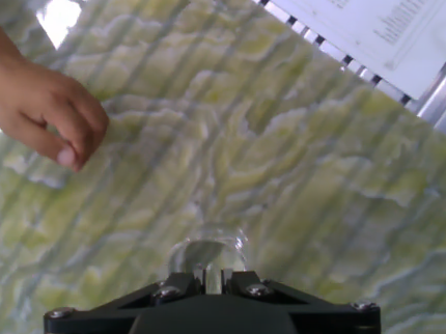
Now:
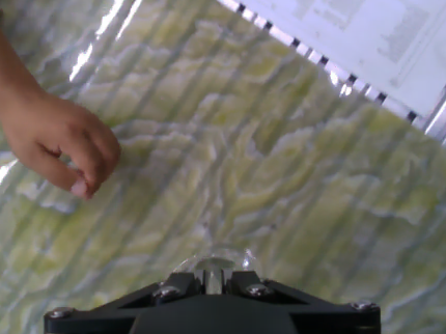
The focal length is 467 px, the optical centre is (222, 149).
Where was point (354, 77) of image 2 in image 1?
[349, 58]
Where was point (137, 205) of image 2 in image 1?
[128, 182]
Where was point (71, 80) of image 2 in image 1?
[56, 50]
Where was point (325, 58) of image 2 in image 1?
[321, 38]
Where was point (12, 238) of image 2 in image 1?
[1, 212]
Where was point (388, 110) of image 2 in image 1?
[382, 93]
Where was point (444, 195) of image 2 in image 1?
[433, 178]
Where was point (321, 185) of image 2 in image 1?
[312, 166]
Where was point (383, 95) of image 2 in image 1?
[377, 78]
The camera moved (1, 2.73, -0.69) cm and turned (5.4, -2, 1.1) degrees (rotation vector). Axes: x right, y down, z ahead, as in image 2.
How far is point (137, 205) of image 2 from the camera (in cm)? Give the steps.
Match in image 1: (128, 182)
Lens distortion: small
Without the rotation = (128, 182) rotated by (-5.4, 2, -1.1) degrees = (145, 228)
Shift in y = 228 - 205 = 23 px
Pixels from centre = 228 - 149 = 79 px
Depth = (focal length * move down - pixels from centre * move ahead) / shift = (467 * 2.73 - 79 * (-0.69)) / 23 = (1274.91 - (-54.51)) / 23 = 1329.42 / 23 = 57.8 cm
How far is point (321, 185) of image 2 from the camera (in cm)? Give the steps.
Match in image 1: (312, 166)
Lens distortion: small
Without the rotation = (312, 166) rotated by (-5.4, 2, -1.1) degrees = (331, 209)
Shift in y = 209 - 185 = 24 px
Pixels from centre = 209 - 149 = 60 px
Depth = (focal length * move down - pixels from centre * move ahead) / shift = (467 * 2.73 - 60 * (-0.69)) / 24 = (1274.91 - (-41.4)) / 24 = 1316.31 / 24 = 54.8 cm
